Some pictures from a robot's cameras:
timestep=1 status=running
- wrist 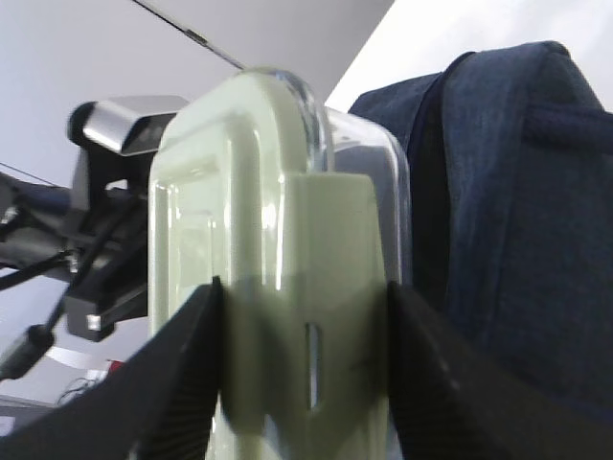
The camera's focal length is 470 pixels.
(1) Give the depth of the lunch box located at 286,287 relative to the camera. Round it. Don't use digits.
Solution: Nine centimetres
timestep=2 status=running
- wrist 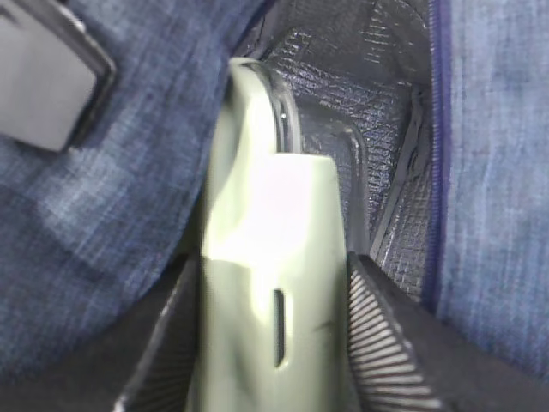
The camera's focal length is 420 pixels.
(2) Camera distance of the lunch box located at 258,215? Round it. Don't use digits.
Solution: Ten centimetres
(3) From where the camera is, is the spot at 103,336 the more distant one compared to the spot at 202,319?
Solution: No
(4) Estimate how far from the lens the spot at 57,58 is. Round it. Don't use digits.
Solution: Seven centimetres
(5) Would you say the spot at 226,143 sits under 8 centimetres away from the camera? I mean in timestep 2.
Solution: No
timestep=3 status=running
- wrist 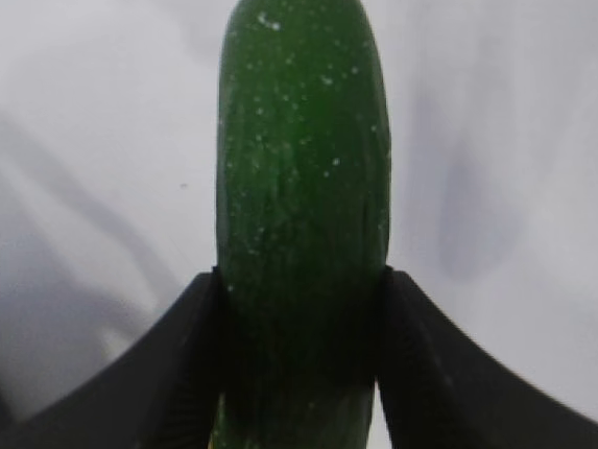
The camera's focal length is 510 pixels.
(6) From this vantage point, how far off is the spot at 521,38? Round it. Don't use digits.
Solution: Twenty-five centimetres
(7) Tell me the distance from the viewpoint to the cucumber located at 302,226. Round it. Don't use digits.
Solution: Ten centimetres
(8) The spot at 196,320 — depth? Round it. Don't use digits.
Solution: Nine centimetres
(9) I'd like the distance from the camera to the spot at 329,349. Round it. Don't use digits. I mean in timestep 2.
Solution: Ten centimetres
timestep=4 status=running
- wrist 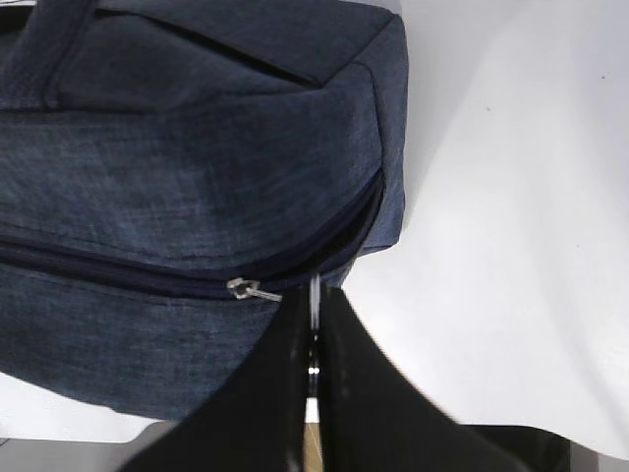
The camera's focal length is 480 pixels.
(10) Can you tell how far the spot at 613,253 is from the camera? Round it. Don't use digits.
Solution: Twenty-eight centimetres
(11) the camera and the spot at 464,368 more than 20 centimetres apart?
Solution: Yes
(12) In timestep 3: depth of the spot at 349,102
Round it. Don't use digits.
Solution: Ten centimetres
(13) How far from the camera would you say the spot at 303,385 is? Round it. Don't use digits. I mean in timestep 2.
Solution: Nine centimetres
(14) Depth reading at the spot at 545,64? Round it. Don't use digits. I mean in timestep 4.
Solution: Twenty-six centimetres
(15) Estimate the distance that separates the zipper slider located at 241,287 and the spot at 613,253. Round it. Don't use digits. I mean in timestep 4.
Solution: Twenty-three centimetres
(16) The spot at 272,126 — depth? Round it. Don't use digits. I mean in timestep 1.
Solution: Ten centimetres
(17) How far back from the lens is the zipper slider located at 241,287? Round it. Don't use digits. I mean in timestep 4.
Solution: Fifteen centimetres
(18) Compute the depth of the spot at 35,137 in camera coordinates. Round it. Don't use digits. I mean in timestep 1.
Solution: One hundred one centimetres
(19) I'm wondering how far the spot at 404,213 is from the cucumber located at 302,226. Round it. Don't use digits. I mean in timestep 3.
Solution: Sixteen centimetres
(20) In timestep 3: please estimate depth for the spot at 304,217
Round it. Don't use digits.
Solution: Ten centimetres
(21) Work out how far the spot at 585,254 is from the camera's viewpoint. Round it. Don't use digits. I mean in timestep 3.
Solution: Twenty-five centimetres
